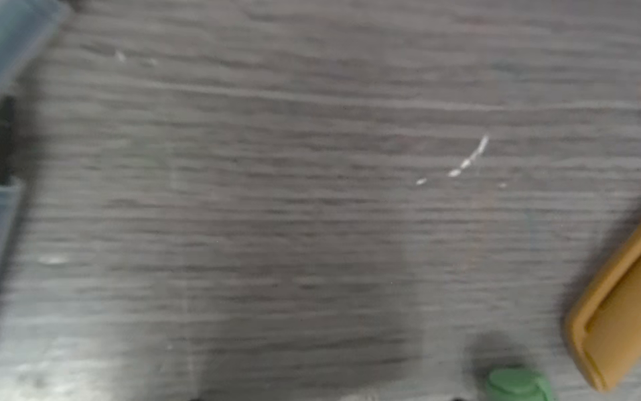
Prompt: Depth estimate for the point at x=105, y=163, please. Use cm. Round it.
Response: 9 cm

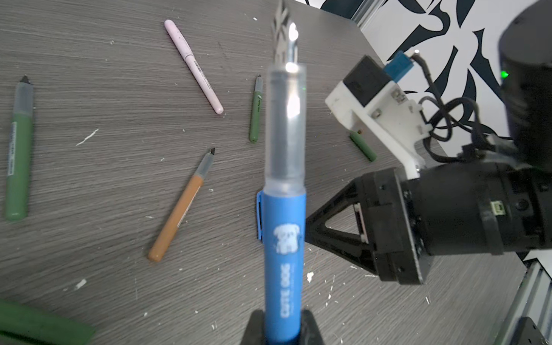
Prompt: Depth estimate for the point at x=226, y=194, please. Use cm. Round it.
Response: 26 cm

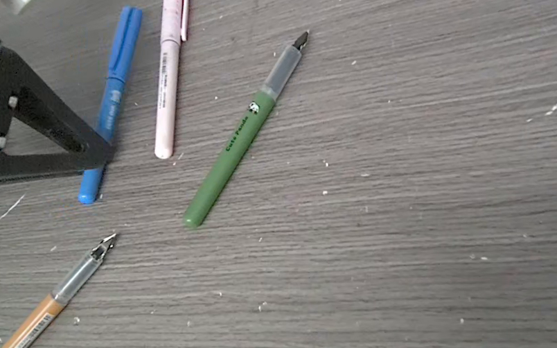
Prompt: Depth estimate for the point at x=550, y=41, please. Use cm. Round it.
Response: 21 cm

